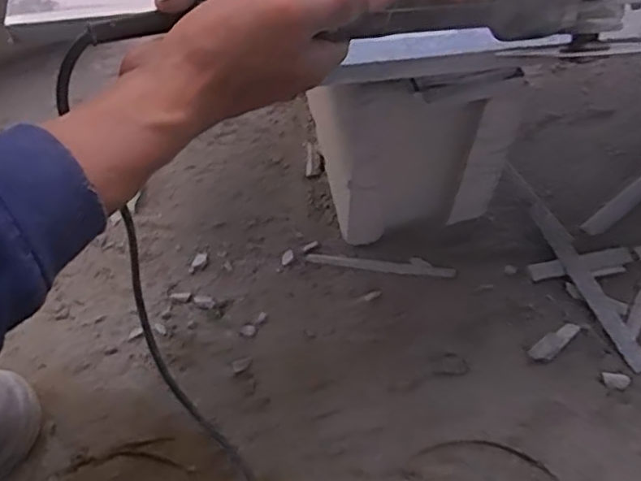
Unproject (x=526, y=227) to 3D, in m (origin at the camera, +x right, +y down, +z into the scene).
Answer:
(0.209, -0.013, 0.674)

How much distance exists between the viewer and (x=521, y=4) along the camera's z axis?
0.378 metres

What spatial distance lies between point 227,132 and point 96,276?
0.743ft

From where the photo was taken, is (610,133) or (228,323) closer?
(228,323)

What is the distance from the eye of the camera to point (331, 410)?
58.1 centimetres

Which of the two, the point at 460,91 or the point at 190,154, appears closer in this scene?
the point at 460,91

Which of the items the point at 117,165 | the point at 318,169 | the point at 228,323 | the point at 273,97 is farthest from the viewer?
the point at 318,169

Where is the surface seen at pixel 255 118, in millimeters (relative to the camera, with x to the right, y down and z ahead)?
(-77, -145, 765)

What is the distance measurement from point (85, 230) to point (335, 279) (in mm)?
378

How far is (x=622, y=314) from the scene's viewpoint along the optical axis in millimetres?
632

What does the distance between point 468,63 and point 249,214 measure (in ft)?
0.993

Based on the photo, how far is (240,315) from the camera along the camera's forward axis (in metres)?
0.622

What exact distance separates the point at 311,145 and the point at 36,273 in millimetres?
485

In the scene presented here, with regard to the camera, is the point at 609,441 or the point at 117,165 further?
the point at 609,441

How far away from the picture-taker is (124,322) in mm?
623

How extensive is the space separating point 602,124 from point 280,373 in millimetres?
477

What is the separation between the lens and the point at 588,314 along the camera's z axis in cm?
63.1

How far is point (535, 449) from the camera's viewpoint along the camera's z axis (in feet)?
1.852

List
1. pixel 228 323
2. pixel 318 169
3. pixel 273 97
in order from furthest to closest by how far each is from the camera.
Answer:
pixel 318 169, pixel 228 323, pixel 273 97

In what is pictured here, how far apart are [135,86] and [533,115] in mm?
578

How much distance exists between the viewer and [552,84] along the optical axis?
2.665 ft

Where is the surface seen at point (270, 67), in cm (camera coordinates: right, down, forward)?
(-2.5, -8.5, 32.0)

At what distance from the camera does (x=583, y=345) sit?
0.614 metres
